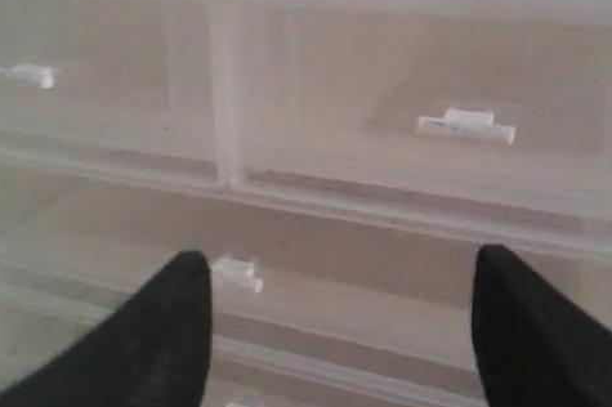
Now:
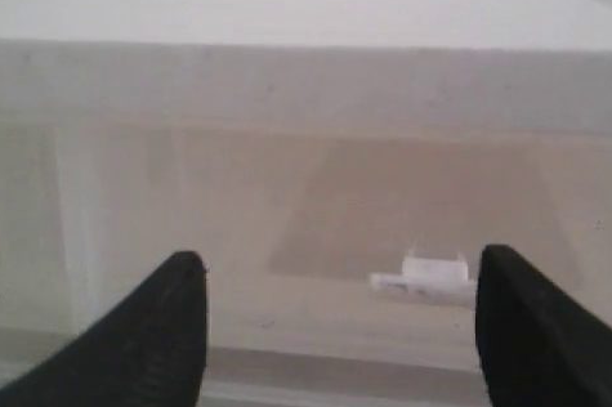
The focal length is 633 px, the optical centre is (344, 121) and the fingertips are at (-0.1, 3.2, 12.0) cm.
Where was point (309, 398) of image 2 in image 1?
[377, 210]
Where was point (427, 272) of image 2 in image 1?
[462, 117]
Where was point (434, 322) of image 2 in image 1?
[468, 162]
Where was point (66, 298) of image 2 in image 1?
[214, 133]
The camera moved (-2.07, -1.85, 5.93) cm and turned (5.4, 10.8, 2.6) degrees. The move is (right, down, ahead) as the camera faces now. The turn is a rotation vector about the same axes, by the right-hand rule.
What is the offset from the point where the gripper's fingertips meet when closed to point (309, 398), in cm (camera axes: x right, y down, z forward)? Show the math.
Same point in image 1: (377, 210)
Lens distortion: small
Without the rotation = (377, 210) rotated by (-5.4, -10.8, -2.6) degrees = (262, 274)
Shift in y = 274 − 398 = -124 px
Pixels from centre = 274 − 121 = 153 px
Depth = (focal length × move down − pixels from centre × move ahead) ÷ shift = (633 × (-1.85) − 153 × 5.93) ÷ (-124) = (-1171.05 − 907.29) ÷ (-124) = -2078.34 ÷ (-124) = 16.8 cm
Right of the camera = (x − centre x) × depth ÷ focal length = (309 − 344) × 16.8 ÷ 633 = -0.9 cm
Down from the camera = (y − centre y) × depth ÷ focal length = (398 − 121) × 16.8 ÷ 633 = 7.4 cm
From the fingertips = (right, down, depth) − fingertips = (-0.9, 7.4, 16.8) − (-0.1, 3.2, 12.0) = (-0.8, 4.2, 4.8) cm
If I closed now, would that point be between the fingertips? no
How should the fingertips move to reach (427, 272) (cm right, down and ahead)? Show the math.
Same point in image 1: (462, 117)
Lens distortion: small
Without the rotation = (462, 117) rotated by (-5.4, -10.8, -2.6) degrees = (343, 174)
Shift in y = 174 − 272 = -98 px
Pixels from centre = 174 − 121 = 53 px
Depth = (focal length × move down − pixels from centre × move ahead) ÷ shift = (633 × (-1.85) − 53 × 5.93) ÷ (-98) = (-1171.05 − 314.29) ÷ (-98) = -1485.34 ÷ (-98) = 15.2 cm
Right of the camera = (x − centre x) × depth ÷ focal length = (427 − 344) × 15.2 ÷ 633 = 2.0 cm
Down from the camera = (y − centre y) × depth ÷ focal length = (272 − 121) × 15.2 ÷ 633 = 3.6 cm
From the fingertips = (right, down, depth) − fingertips = (2.0, 3.6, 15.2) − (-0.1, 3.2, 12.0) = (2.1, 0.4, 3.2) cm
If I closed now, would that point be between the fingertips? no
